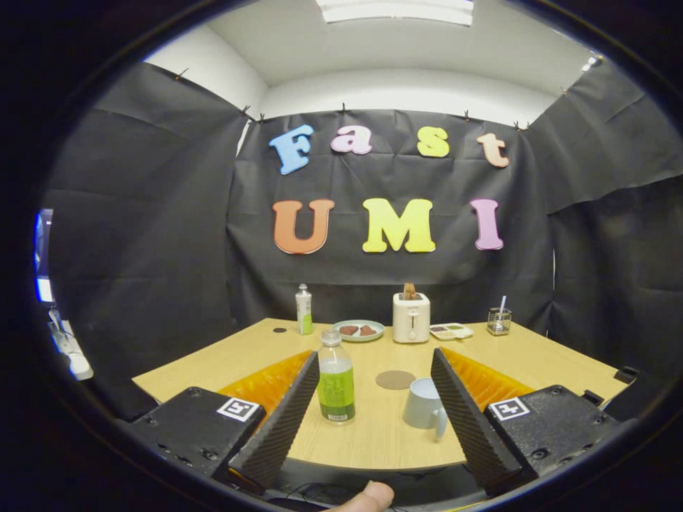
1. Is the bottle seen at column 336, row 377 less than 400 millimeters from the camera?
yes
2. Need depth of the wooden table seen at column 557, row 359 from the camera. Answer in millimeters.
~342 millimeters
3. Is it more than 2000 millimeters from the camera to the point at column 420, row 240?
no
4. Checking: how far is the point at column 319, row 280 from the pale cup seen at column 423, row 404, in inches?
~33.7 inches
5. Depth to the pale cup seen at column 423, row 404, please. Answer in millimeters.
~254 millimeters
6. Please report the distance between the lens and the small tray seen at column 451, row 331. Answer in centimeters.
~74.0 centimeters
